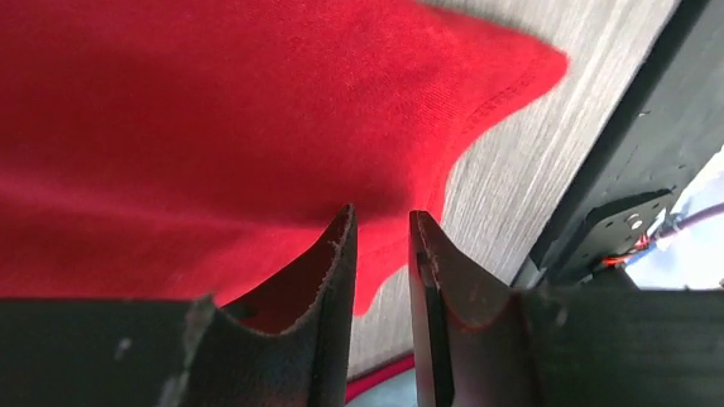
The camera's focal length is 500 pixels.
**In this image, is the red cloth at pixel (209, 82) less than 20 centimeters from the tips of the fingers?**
yep

